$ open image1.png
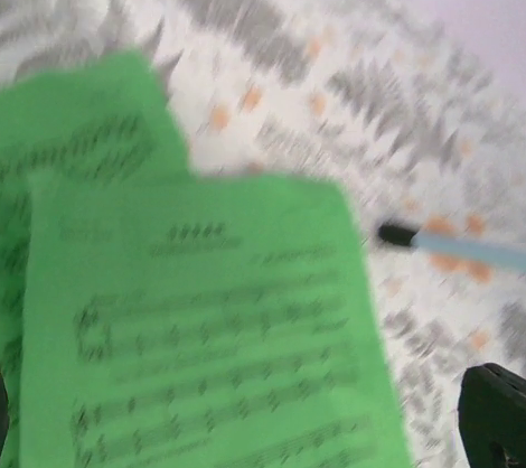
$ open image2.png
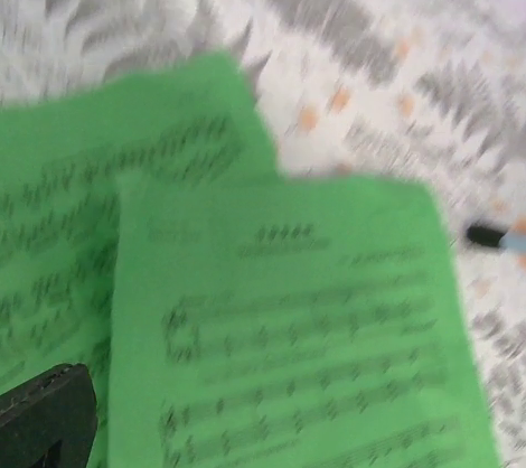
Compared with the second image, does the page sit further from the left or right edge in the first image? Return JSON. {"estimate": "right"}
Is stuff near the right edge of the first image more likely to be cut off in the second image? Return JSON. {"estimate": "yes"}
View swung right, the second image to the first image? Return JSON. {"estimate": "yes"}
